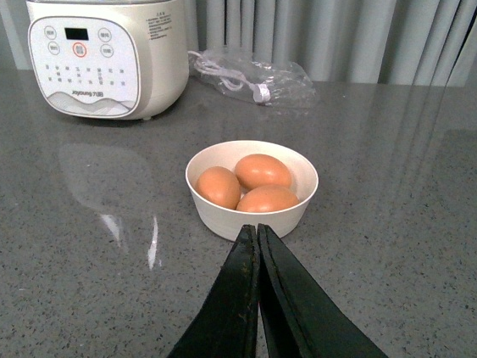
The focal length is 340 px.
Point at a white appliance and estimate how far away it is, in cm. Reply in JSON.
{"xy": [107, 35], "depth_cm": 41.2}
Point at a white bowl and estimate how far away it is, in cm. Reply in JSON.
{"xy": [225, 221], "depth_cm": 27.2}
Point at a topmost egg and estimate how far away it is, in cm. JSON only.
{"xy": [256, 170], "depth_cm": 32.5}
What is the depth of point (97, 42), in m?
0.42
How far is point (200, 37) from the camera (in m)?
0.69
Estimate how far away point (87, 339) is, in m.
0.22
